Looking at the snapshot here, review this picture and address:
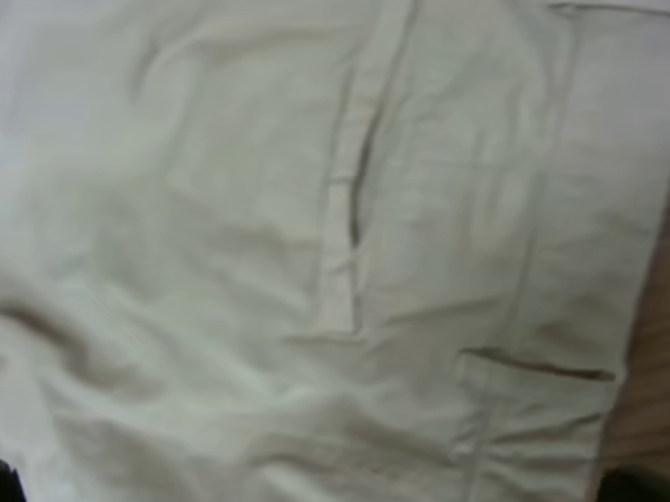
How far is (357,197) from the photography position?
259 mm

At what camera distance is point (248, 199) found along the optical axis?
0.899ft

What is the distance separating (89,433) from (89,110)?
16.3cm

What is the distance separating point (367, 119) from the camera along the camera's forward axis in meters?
0.256

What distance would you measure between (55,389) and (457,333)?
0.210m

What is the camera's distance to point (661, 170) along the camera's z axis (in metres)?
0.223

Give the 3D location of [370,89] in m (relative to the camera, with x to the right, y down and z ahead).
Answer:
(0.014, -0.066, 0.256)

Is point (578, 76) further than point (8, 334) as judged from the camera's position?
No

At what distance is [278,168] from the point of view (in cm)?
26.9

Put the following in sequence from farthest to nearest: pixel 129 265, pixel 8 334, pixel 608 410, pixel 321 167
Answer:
pixel 8 334 > pixel 129 265 > pixel 321 167 > pixel 608 410

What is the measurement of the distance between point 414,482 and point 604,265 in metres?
0.116

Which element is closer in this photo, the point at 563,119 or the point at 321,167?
the point at 563,119

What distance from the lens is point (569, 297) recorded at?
0.234 m

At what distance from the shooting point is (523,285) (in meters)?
0.239

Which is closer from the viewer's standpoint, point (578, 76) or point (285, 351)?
point (578, 76)

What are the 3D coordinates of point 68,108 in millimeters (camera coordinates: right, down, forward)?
(-134, -72, 304)

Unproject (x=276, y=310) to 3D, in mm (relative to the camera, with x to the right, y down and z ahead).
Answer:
(-26, 27, 272)

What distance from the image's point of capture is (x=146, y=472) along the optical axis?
0.970 ft

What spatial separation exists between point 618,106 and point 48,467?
1.042 feet

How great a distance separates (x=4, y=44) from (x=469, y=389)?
0.288 m

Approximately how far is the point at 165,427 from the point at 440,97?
0.198 metres

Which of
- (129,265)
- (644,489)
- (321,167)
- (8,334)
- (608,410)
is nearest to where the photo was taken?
(644,489)

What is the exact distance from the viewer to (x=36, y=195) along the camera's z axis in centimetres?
31.1
